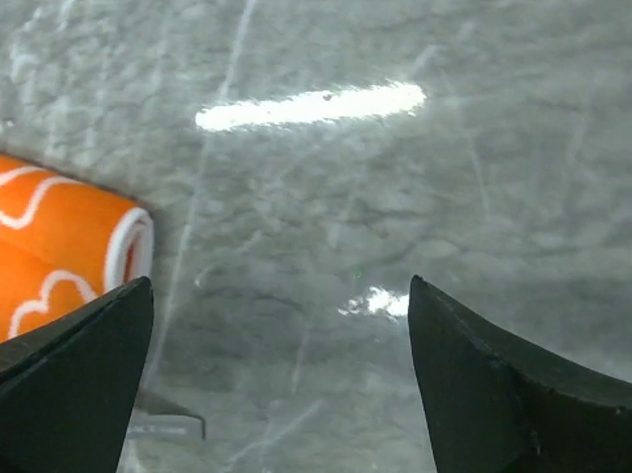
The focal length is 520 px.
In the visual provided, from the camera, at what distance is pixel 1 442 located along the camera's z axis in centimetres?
7.3

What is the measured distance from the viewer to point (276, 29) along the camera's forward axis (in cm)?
21.7

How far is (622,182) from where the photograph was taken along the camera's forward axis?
0.570ft

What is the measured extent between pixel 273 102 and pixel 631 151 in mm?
135

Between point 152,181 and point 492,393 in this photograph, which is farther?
point 152,181

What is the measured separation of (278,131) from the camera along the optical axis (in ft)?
0.731

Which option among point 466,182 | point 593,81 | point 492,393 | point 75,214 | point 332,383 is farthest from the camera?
point 75,214

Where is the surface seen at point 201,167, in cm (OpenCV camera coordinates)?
(-5.4, -3.3, 24.2)

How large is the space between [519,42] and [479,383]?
0.444ft

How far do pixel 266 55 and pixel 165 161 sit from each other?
0.241 feet

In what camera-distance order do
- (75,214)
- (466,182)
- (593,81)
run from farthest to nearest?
(75,214) > (466,182) > (593,81)

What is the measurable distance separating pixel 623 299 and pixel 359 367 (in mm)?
103

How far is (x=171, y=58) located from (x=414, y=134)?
0.123m

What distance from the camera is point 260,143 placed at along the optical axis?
0.746 feet

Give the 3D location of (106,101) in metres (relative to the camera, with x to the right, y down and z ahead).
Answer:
(-0.108, -0.070, 0.261)

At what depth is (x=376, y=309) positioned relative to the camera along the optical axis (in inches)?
8.49

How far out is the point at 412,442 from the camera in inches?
8.55

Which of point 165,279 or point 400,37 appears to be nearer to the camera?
point 400,37

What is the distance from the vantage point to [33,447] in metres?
0.082

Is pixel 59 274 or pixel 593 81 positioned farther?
pixel 59 274

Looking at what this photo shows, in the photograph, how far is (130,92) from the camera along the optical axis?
0.254 metres

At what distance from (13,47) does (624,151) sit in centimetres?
30.7

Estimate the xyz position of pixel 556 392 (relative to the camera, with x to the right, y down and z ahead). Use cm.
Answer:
(3.3, 2.2, 7.2)
